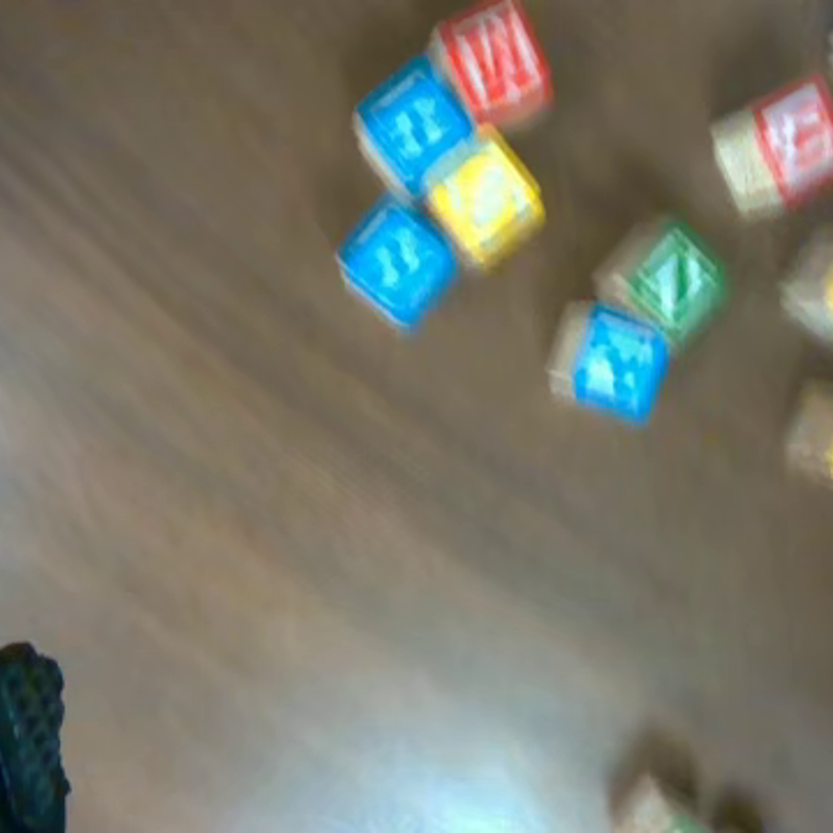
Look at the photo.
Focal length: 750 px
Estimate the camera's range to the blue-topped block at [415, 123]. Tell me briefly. The blue-topped block at [415, 123] is at a depth of 25.5 cm.
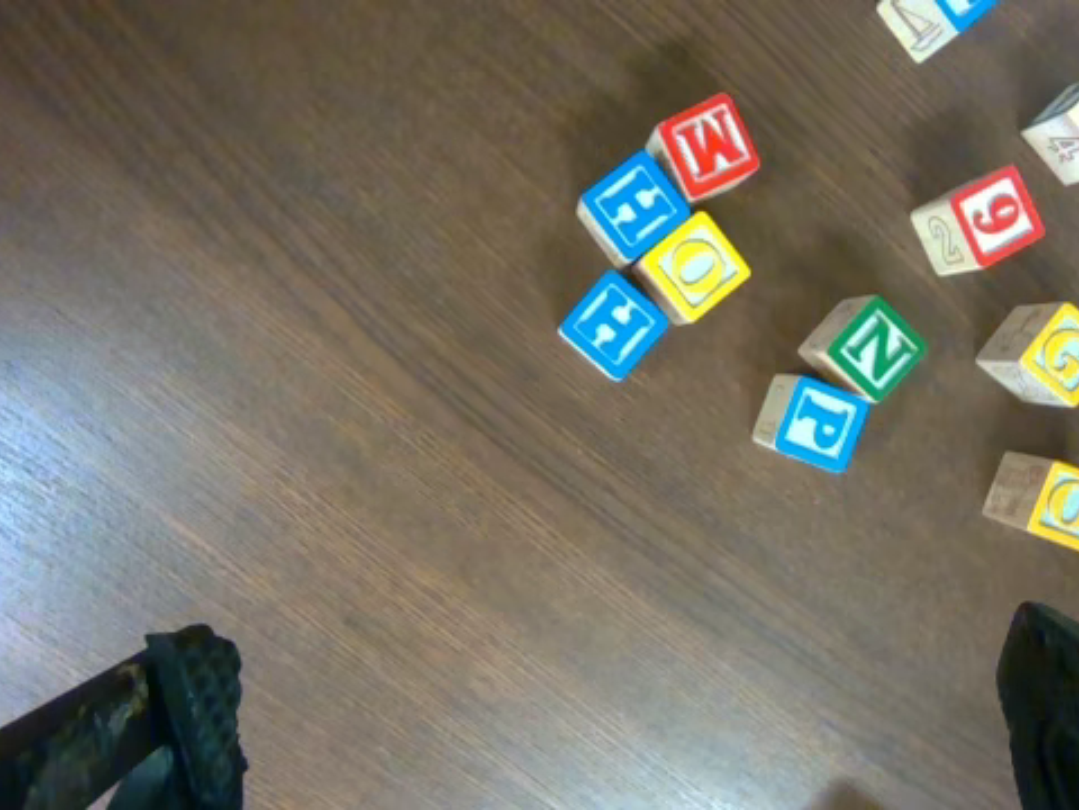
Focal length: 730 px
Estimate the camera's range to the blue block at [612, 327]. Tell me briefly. The blue block at [612, 327] is at a depth of 27.1 cm.
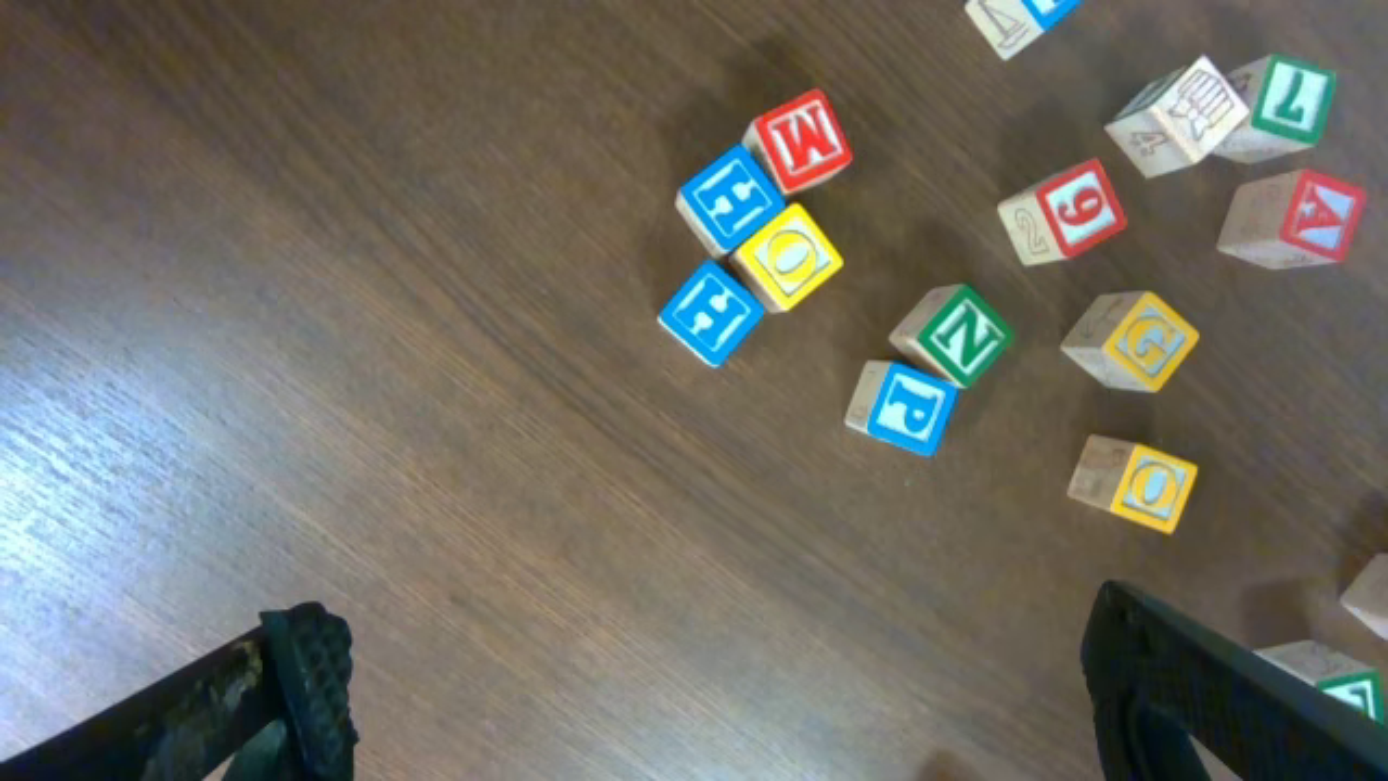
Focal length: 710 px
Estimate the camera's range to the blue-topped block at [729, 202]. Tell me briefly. The blue-topped block at [729, 202] is at a depth of 26.9 cm.
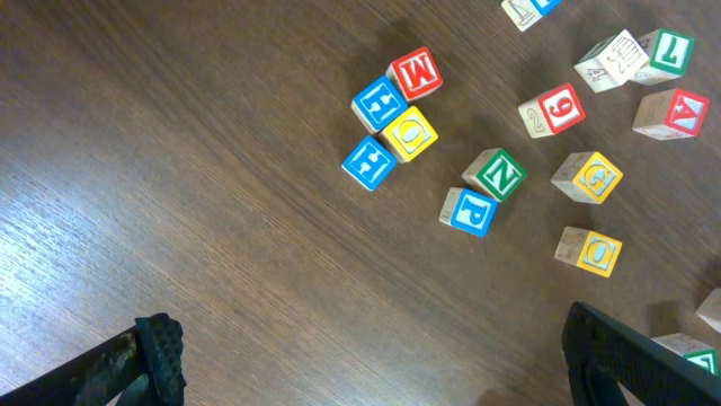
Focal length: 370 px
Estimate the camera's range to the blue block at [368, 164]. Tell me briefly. The blue block at [368, 164] is at a depth of 27.1 cm.
